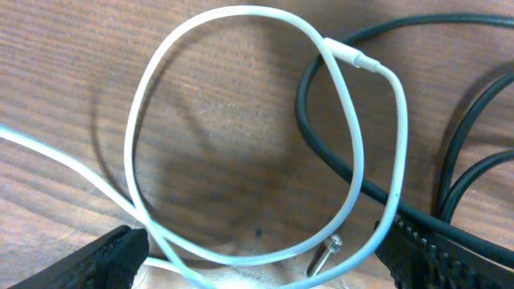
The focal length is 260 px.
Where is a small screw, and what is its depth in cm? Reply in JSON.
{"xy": [332, 244], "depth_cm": 11.7}
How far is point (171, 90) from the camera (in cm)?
12.4
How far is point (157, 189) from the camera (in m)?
0.120
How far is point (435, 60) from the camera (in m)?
0.125
